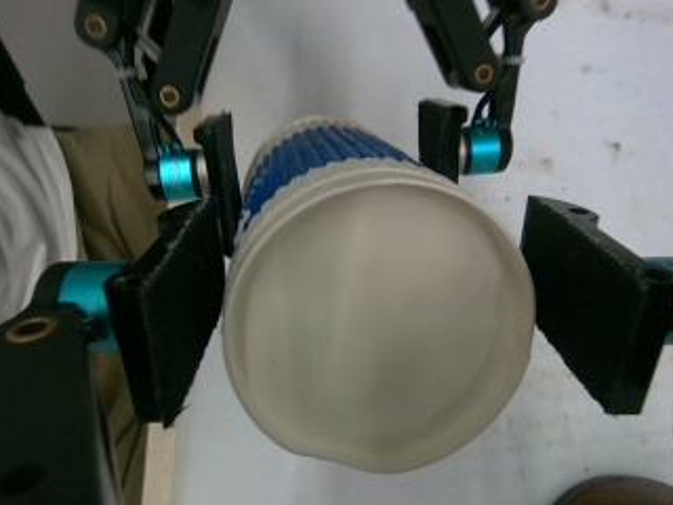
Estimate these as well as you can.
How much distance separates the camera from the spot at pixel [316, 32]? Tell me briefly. The camera is separated from the spot at pixel [316, 32] by 29.9 centimetres.
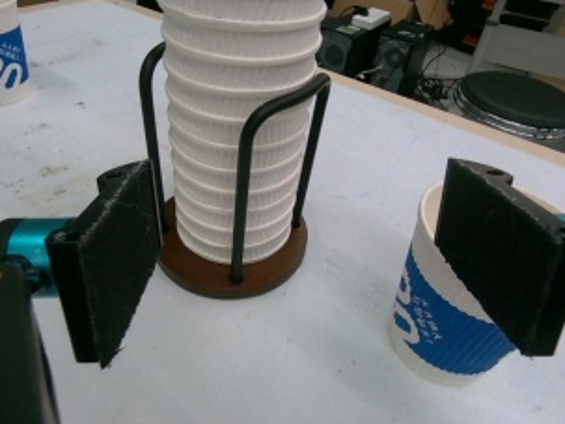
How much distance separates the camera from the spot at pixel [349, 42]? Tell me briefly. The camera is separated from the spot at pixel [349, 42] by 159.2 centimetres.
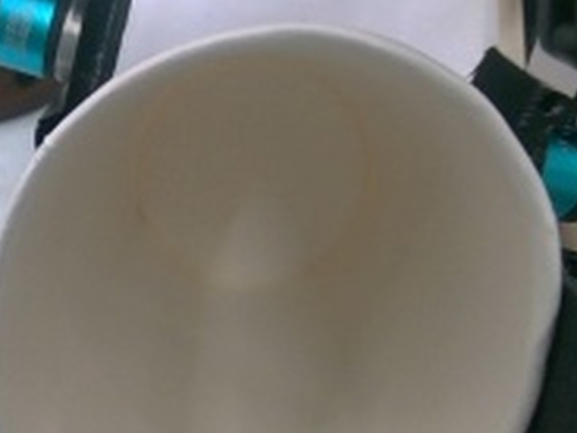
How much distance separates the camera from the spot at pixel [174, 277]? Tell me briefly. The camera is separated from the spot at pixel [174, 277] by 13.5 centimetres.
